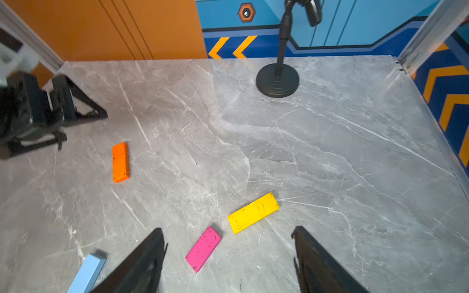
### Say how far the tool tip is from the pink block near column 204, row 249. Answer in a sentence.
The pink block near column 204, row 249 sits 21.6 centimeters from the gripper's fingertips.

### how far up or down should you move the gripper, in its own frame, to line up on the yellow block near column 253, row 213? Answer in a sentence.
In the tool frame, the vertical correction needed to align with the yellow block near column 253, row 213 is 14.5 centimeters down.

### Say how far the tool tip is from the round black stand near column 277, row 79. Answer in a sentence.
The round black stand near column 277, row 79 sits 42.0 centimeters from the gripper's fingertips.

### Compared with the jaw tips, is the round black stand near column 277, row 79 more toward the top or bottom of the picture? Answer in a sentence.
The round black stand near column 277, row 79 is nearer the top of the picture than the jaw tips.

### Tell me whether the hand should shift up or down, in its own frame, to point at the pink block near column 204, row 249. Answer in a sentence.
In the tool frame, pointing straight at the pink block near column 204, row 249 requires the gripper to move down.

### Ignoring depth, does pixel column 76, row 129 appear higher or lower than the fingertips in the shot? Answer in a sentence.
Pixel column 76, row 129 is higher in the shot.

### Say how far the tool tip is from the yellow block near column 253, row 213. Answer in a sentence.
The yellow block near column 253, row 213 sits 21.0 centimeters from the gripper's fingertips.

